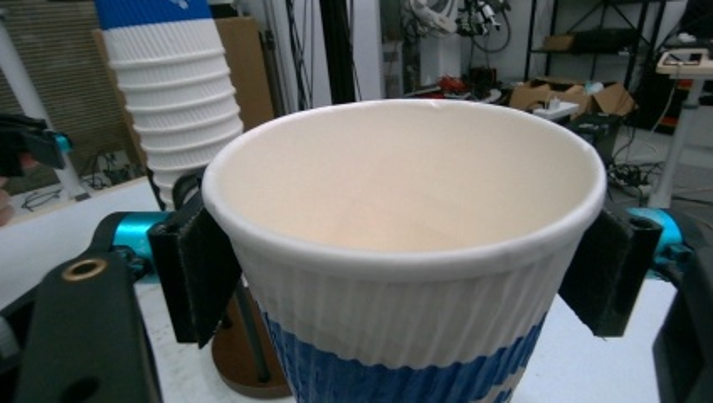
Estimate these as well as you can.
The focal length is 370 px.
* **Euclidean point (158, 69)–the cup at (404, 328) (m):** 0.25
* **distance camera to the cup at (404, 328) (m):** 0.06
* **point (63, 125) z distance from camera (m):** 2.06
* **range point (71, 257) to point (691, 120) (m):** 1.85
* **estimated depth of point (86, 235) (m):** 0.46
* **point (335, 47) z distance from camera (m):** 1.43
